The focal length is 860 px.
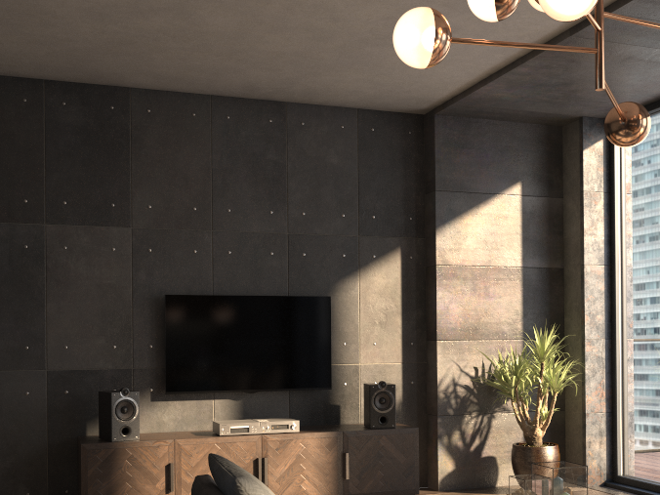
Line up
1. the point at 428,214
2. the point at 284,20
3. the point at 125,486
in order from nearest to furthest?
1. the point at 284,20
2. the point at 125,486
3. the point at 428,214

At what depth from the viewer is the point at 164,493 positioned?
5.69 m

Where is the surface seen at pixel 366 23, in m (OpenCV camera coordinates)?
(0.22, -1.30, 5.20)

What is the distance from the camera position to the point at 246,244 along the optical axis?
260 inches

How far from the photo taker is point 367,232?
6.93m

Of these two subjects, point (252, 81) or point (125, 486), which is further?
point (252, 81)

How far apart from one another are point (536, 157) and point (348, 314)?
2.09 meters

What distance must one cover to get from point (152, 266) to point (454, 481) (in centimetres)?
289

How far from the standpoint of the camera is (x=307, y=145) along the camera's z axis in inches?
269

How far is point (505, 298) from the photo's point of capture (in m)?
7.04

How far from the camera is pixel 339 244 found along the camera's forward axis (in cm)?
684

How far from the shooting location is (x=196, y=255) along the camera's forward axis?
21.2 ft

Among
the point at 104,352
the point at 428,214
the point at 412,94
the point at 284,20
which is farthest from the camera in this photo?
the point at 428,214

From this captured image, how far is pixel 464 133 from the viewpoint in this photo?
7.07 meters

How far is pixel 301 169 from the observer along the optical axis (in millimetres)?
6802

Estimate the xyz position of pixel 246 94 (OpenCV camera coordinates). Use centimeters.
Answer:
(-62, -113, 663)

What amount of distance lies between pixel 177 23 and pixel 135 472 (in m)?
2.84

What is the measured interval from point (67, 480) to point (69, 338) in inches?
39.5

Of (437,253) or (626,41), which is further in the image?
(437,253)

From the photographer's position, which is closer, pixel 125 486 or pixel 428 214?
pixel 125 486

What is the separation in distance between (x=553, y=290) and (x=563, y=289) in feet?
0.35

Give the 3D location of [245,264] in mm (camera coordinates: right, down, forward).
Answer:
(-638, 129, 6577)

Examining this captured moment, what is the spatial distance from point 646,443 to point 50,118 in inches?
199
